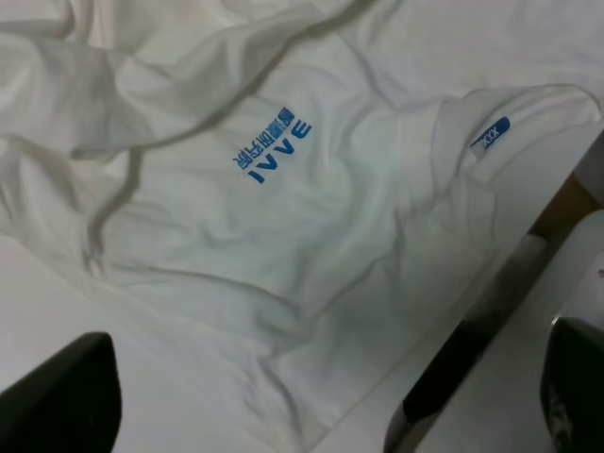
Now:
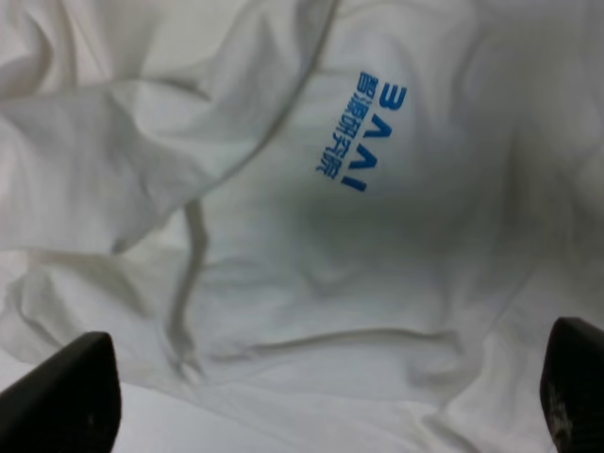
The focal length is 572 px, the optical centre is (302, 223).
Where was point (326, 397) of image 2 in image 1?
[189, 321]
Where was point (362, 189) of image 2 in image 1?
[261, 182]
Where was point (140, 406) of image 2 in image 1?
[46, 286]
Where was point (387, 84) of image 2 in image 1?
[299, 120]
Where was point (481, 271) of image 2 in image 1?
[329, 265]
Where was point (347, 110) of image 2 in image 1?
[267, 129]
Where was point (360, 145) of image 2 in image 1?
[269, 154]
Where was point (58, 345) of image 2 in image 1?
[7, 209]
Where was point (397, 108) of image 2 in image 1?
[302, 137]
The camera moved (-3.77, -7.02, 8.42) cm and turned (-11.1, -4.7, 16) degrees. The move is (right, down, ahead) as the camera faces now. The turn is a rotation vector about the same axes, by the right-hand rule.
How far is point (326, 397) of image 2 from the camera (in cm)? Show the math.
Same point in image 1: (189, 321)
Lens distortion: small
Without the rotation = (189, 321) rotated by (11.1, 4.7, -16) degrees = (253, 230)
Parallax in y = 230 - 397 = -167 px
Pixels from centre = 230 - 223 = 7 px
Depth = (focal length * move down - pixels from centre * move ahead) / parallax = (572 * (-7.02) - 7 * 8.42) / (-167) = (-4015.44 - 58.94) / (-167) = -4074.38 / (-167) = 24.4 cm
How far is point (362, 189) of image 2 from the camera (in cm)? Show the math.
Same point in image 1: (261, 182)
Lens distortion: small
Without the rotation = (261, 182) rotated by (11.1, 4.7, -16) degrees = (281, 76)
Parallax in y = 76 - 189 = -113 px
Pixels from centre = 76 - 223 = -147 px
Depth = (focal length * move down - pixels from centre * move ahead) / parallax = (572 * (-7.02) - (-147) * 8.42) / (-113) = (-4015.44 - (-1237.74)) / (-113) = -2777.7 / (-113) = 24.6 cm
